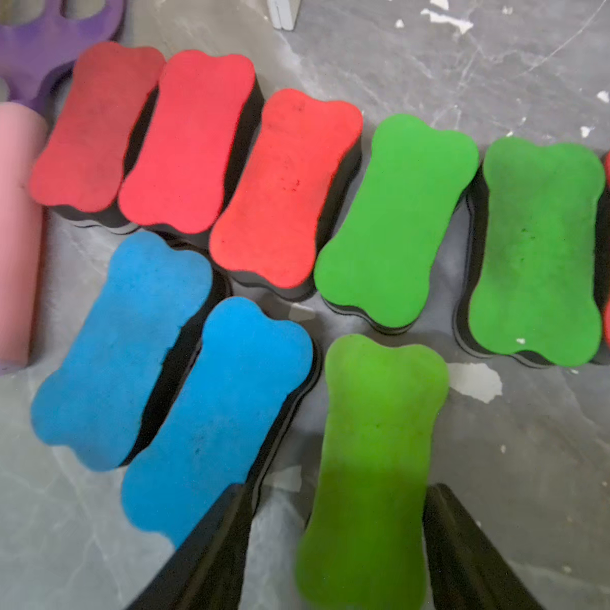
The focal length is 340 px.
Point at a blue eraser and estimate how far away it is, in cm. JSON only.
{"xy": [248, 379], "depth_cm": 10.8}
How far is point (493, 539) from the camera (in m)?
0.11
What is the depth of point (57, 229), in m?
0.15
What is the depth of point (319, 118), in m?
0.12
